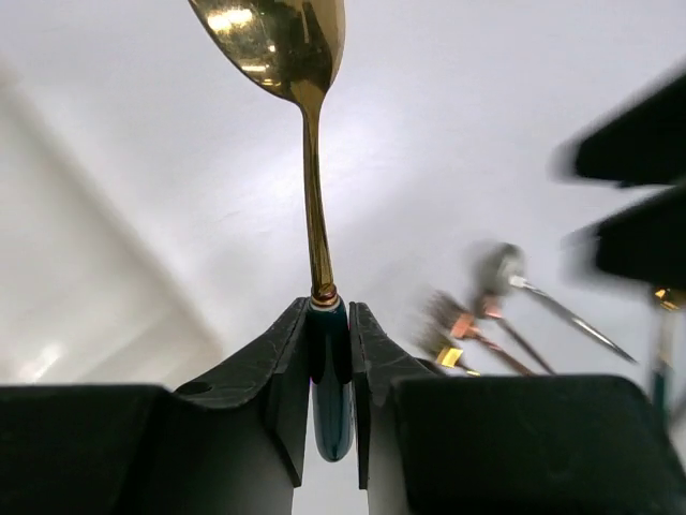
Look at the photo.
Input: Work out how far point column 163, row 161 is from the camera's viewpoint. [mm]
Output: 331 millimeters
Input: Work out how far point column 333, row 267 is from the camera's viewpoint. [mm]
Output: 362 millimeters
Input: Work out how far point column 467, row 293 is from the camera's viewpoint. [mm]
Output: 393 millimeters
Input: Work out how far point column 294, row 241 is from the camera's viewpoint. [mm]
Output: 355 millimeters
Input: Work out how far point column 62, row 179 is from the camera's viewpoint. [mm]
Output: 313 millimeters
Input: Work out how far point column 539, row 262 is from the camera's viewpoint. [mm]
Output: 415 millimeters
